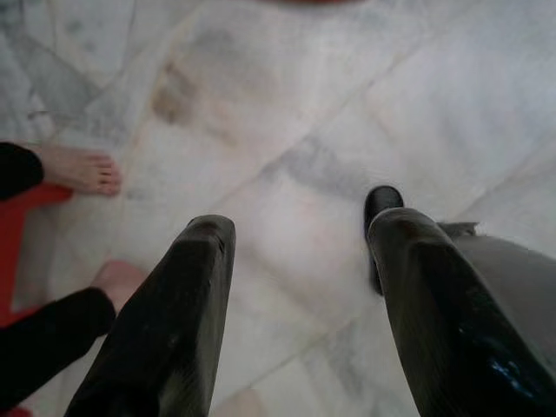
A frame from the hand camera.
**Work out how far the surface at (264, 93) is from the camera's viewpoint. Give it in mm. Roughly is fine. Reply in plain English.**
654mm from the camera.

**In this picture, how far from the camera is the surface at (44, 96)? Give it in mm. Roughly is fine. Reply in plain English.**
Roughly 742mm.

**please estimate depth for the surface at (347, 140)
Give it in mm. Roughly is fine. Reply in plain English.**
About 629mm from the camera.

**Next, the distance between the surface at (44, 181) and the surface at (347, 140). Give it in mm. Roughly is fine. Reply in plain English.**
My estimate is 558mm.

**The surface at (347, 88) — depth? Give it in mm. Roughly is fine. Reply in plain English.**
I'd estimate 625mm.

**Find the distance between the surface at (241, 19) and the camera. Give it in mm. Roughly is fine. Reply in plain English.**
That's 654mm.

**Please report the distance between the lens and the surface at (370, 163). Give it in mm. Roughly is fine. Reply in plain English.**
Roughly 625mm from the viewpoint.

